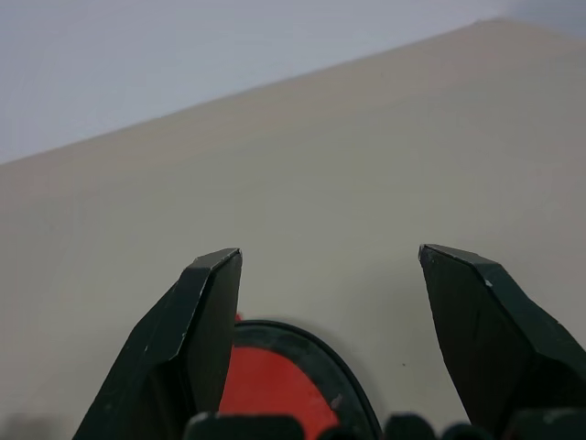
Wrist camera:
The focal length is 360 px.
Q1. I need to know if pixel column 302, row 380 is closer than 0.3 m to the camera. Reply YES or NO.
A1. YES

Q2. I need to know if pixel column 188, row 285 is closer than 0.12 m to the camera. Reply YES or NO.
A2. YES

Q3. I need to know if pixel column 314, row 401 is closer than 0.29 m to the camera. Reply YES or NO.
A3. YES

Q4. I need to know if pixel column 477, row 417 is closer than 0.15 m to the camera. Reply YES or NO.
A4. YES

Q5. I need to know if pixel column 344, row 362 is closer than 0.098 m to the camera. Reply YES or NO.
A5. NO

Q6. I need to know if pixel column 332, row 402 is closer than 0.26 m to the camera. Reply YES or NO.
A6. YES

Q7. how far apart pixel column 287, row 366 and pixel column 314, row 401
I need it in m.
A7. 0.024 m

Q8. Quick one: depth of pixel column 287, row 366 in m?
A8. 0.199 m

